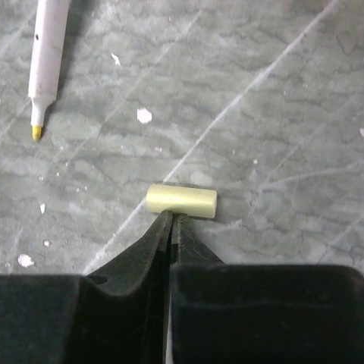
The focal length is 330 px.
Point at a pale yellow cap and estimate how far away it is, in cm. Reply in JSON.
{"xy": [181, 201], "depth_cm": 14.5}
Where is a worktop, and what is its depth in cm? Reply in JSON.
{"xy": [353, 151], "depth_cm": 14.2}
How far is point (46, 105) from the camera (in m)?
0.156
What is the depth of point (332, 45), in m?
0.141
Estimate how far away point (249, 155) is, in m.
0.148
